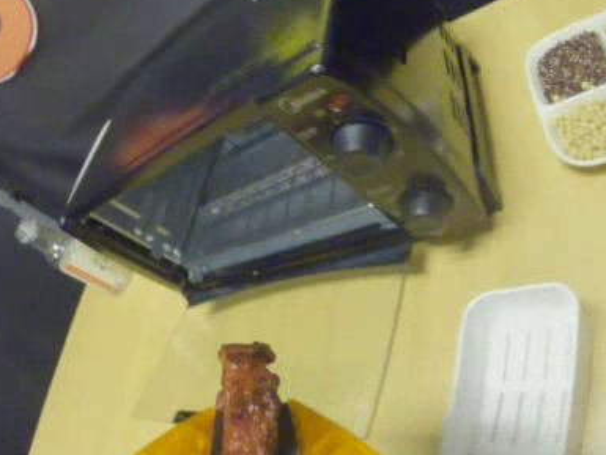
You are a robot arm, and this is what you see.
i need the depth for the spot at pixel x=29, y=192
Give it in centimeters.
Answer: 97.0 cm.
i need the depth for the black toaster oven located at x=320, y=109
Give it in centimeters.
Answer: 27.5 cm.
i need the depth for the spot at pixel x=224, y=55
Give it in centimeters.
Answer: 36.6 cm.
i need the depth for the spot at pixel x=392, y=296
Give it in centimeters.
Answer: 40.8 cm.
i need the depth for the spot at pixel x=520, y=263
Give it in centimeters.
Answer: 34.2 cm.
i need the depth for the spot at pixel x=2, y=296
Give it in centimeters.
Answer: 99.3 cm.
